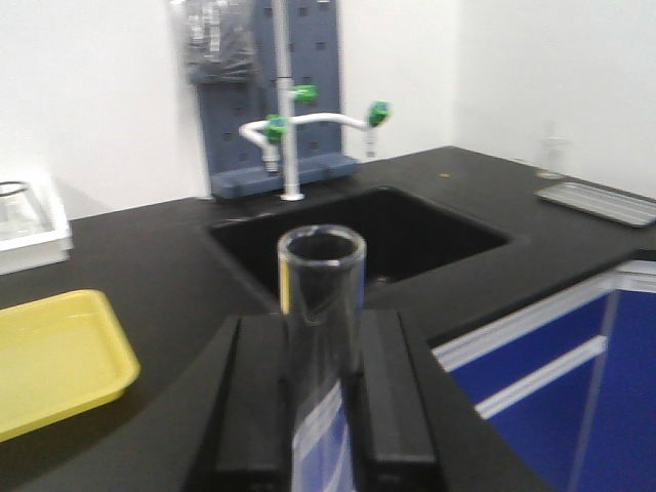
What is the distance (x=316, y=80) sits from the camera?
1295 mm

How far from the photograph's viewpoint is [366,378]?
0.093 meters

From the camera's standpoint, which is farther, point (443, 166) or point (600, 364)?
point (443, 166)

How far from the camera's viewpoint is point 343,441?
0.338 ft

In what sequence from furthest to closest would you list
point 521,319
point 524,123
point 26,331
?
point 524,123
point 521,319
point 26,331

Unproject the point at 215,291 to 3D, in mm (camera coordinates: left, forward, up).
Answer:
(165, 825, -112)

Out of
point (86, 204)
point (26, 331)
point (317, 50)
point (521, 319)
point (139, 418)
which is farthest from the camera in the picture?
point (317, 50)

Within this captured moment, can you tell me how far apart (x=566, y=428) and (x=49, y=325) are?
3.312 ft

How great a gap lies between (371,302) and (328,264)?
2.236 ft

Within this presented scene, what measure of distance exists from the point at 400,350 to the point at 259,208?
1.067 metres

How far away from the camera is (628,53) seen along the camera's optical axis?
3.624ft

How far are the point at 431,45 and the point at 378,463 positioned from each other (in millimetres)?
1543

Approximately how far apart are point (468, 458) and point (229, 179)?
3.882 ft

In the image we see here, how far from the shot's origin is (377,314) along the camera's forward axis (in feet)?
0.369

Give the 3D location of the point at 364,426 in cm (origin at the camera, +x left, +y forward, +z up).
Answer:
(-0.8, 8.4, -3.4)

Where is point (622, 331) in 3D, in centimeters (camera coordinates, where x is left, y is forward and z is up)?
(-63.5, 105.6, -22.5)

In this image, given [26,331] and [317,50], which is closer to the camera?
[26,331]

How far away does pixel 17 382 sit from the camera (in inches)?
25.05

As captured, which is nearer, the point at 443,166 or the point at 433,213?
the point at 433,213

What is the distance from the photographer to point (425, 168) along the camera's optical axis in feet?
4.446

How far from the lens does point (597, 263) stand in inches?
33.92

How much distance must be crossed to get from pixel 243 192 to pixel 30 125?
18.14 inches

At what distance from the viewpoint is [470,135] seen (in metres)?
1.523
